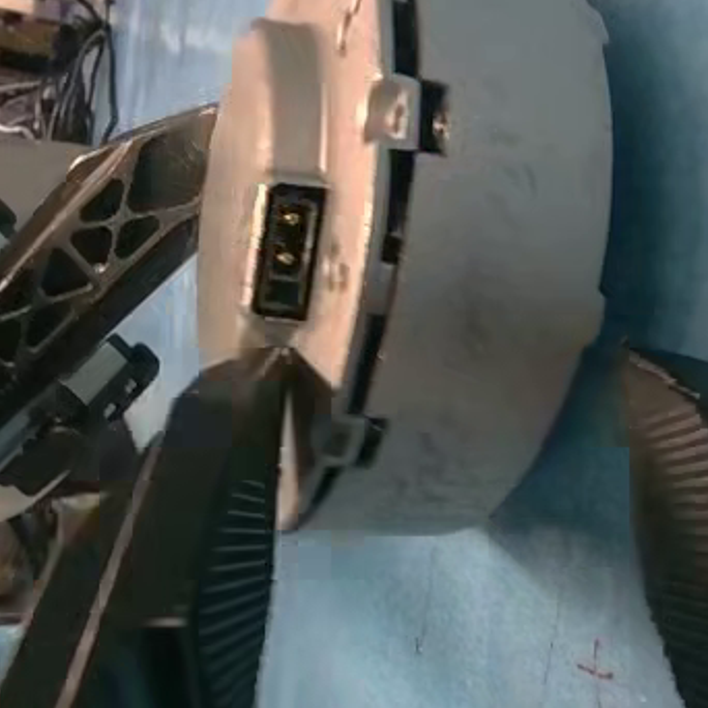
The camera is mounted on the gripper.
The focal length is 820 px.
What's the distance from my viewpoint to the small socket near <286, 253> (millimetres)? Measured from the camera, the small socket near <286, 253> is 100 millimetres away.
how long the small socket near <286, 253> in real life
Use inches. Taking its longest dimension, the small socket near <286, 253> measures about 0.6 inches.
